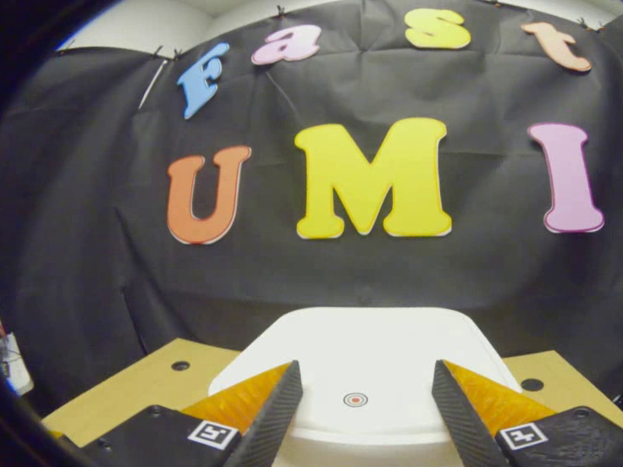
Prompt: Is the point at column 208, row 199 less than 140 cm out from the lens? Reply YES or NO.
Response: YES

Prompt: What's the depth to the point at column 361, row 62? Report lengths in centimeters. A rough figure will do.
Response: Depth: 59 cm.

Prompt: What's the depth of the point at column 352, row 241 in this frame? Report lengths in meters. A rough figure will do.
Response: Close to 0.59 m.

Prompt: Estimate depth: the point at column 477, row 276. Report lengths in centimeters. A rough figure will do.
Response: Roughly 48 cm from the viewpoint.

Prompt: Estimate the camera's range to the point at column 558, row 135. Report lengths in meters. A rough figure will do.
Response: 0.38 m or so.

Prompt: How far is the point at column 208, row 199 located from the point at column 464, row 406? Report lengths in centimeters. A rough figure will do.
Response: Somewhere around 77 cm.

